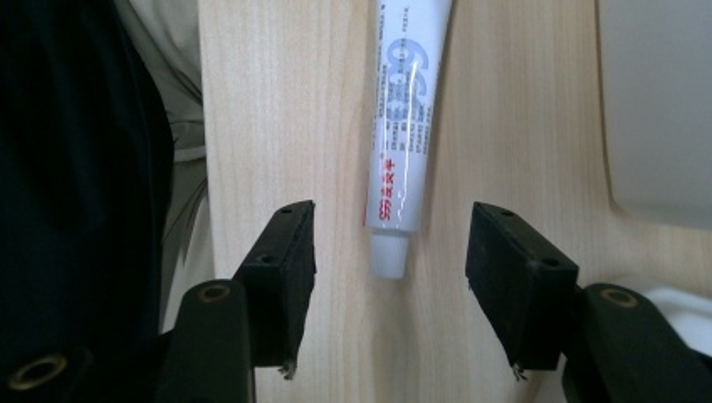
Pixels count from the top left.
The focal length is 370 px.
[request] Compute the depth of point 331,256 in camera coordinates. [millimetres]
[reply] 155
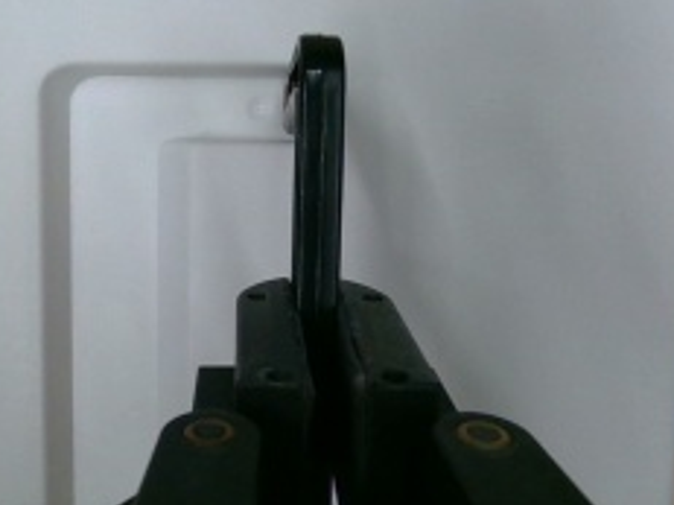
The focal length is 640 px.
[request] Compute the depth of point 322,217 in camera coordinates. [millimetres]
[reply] 96
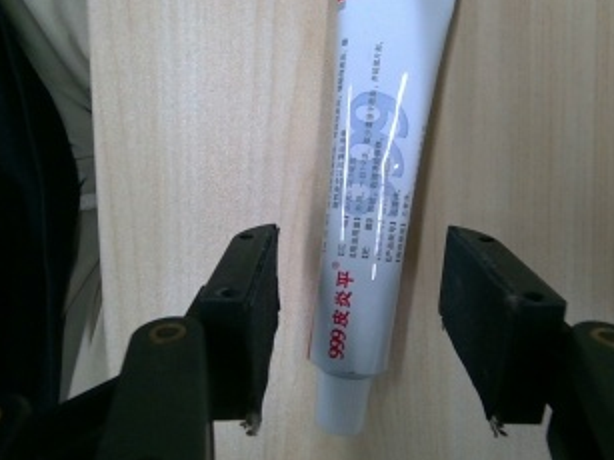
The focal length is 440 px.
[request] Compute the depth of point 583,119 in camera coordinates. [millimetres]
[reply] 119
